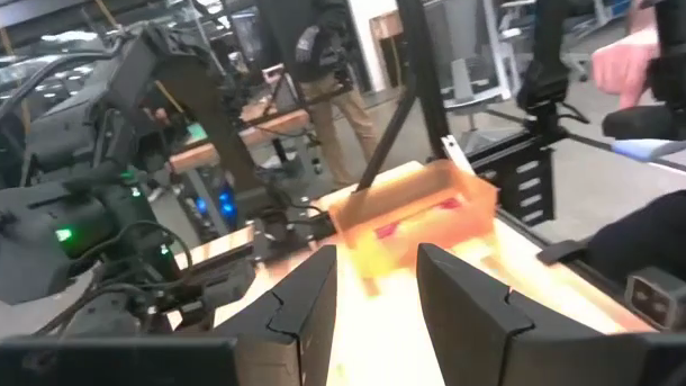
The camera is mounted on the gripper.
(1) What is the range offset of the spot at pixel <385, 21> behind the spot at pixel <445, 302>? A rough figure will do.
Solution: About 430 centimeters
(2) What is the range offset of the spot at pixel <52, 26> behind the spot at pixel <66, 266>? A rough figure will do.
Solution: About 327 centimeters
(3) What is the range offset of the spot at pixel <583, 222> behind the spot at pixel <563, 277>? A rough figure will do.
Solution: About 137 centimeters
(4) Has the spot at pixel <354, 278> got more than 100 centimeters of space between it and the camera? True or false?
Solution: False
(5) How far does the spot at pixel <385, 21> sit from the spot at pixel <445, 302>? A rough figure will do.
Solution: About 480 centimeters
